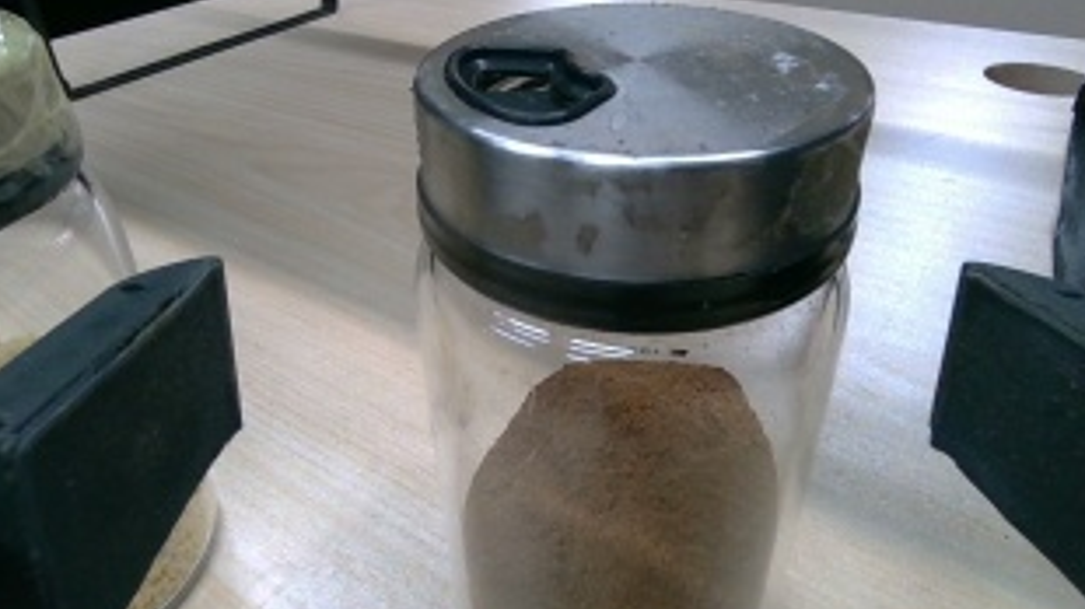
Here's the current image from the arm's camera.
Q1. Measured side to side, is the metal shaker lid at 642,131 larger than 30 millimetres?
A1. yes

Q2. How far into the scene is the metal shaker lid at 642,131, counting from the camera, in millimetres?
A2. 77 millimetres

